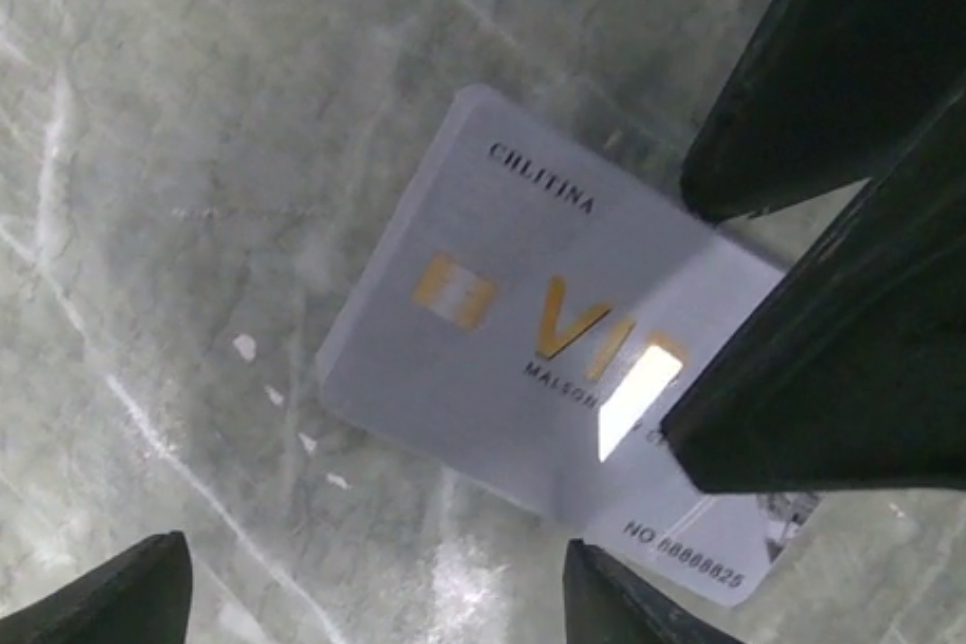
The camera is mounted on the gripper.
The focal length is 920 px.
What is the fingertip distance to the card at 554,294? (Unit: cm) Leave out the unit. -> 5.3
